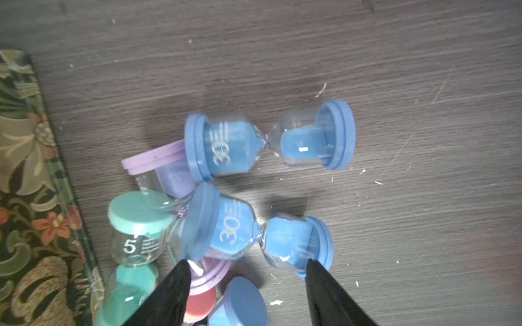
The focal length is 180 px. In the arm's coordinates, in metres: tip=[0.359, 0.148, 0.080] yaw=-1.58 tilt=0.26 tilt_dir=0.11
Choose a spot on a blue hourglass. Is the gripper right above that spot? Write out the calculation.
Blue hourglass: pixel (234, 228)
Going straight down, the gripper lands at: (257, 232)
Gap right in the image ~ -0.014 m
Gap up in the image ~ 0.008 m
Image right, in the arm's axes = (cos(yaw), sin(yaw)) = (cos(-1.58), sin(-1.58)) = (-0.009, -1.000)
Image up, in the arm's axes = (-sin(yaw), cos(yaw)) = (1.000, -0.009)
Move = gap right * image right + gap up * image up = -0.014 * (-0.009, -1.000) + 0.008 * (1.000, -0.009) = (0.008, 0.014) m
Target = tip + move = (0.359, 0.148) + (0.008, 0.014) = (0.367, 0.162) m
Distance to move = sqrt(0.008**2 + 0.014**2) = 0.016 m
Lined up (within 0.02 m)? 0.016 < 0.02, so yes
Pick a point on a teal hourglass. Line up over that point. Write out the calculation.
Teal hourglass: pixel (135, 243)
Going straight down, the gripper lands at: (257, 232)
Gap right in the image ~ -0.089 m
Gap up in the image ~ -0.012 m
Image right, in the arm's axes = (cos(yaw), sin(yaw)) = (cos(-1.58), sin(-1.58)) = (-0.009, -1.000)
Image up, in the arm's axes = (-sin(yaw), cos(yaw)) = (1.000, -0.009)
Move = gap right * image right + gap up * image up = -0.089 * (-0.009, -1.000) + (-0.012) * (1.000, -0.009) = (-0.011, 0.089) m
Target = tip + move = (0.359, 0.148) + (-0.011, 0.089) = (0.348, 0.237) m
Distance to move = sqrt((-0.011)**2 + 0.089**2) = 0.090 m
Lined up before moving (within 0.02 m)? 0.090 >= 0.02, so no
